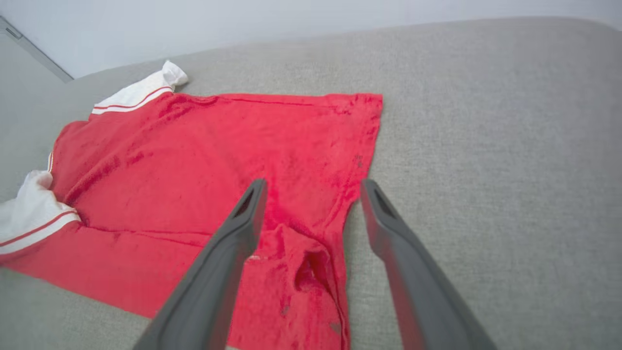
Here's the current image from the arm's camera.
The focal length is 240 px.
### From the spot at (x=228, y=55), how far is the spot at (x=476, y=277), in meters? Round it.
0.44m

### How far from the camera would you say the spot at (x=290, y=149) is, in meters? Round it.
0.23m

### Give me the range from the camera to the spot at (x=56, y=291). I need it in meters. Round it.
0.22m

